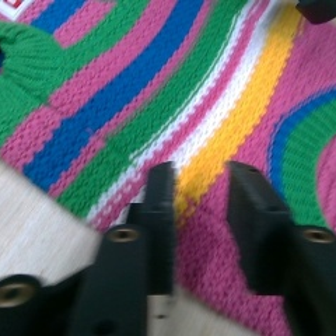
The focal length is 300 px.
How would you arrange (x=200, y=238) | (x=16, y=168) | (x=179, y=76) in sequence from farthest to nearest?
(x=179, y=76), (x=16, y=168), (x=200, y=238)

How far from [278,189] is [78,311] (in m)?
0.090

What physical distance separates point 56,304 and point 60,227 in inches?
2.58

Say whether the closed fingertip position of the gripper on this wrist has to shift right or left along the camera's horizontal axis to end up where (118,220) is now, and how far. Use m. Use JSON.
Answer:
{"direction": "left", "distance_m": 0.032}

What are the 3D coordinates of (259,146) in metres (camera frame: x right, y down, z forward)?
(0.042, -0.010, 0.140)

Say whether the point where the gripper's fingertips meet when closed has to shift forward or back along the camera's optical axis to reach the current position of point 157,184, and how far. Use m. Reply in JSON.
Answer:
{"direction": "back", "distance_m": 0.024}

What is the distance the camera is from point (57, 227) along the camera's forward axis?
125 mm

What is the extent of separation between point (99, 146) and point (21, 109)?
0.040 m

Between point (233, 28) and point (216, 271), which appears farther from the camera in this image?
point (233, 28)

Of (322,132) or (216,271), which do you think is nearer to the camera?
(216,271)

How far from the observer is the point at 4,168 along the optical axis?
0.436ft

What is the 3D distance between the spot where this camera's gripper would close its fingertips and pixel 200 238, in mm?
20

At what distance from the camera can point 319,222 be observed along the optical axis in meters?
0.112

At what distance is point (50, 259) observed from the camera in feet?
0.394

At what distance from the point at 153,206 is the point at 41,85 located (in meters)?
0.098

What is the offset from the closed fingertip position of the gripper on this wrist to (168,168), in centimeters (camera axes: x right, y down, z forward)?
(-1.3, -0.6, -1.5)

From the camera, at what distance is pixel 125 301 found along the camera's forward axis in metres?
0.051

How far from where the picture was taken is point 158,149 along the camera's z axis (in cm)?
13.6

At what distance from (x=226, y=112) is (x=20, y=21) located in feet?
0.379

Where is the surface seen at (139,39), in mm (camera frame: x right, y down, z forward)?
(-15, -67, 158)

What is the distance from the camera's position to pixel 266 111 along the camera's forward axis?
0.147m

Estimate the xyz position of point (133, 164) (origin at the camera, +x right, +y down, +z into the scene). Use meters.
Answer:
(-0.015, -0.002, 0.131)

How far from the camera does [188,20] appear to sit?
16.6cm

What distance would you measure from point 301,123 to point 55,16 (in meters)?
0.138

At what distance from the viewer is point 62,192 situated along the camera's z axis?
127mm

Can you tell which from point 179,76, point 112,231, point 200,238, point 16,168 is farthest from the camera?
point 179,76

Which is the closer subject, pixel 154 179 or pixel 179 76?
pixel 154 179
